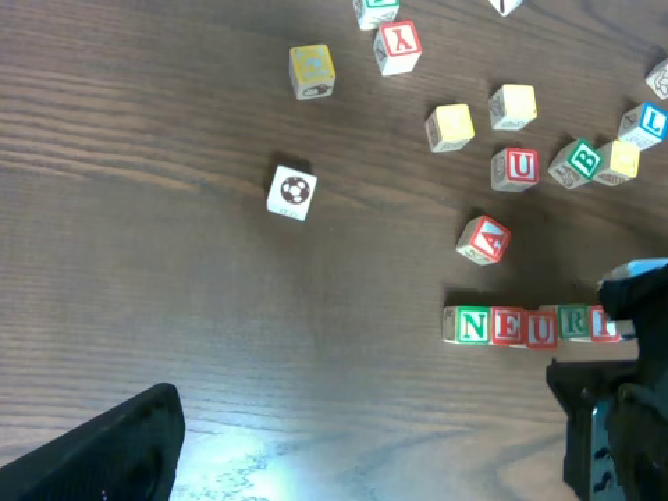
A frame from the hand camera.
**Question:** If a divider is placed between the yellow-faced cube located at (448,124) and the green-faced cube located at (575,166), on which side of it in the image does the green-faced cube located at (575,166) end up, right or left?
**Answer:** right

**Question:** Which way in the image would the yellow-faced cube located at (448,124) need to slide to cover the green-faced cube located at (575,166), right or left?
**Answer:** right

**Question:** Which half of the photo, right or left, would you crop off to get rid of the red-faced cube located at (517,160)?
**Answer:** right

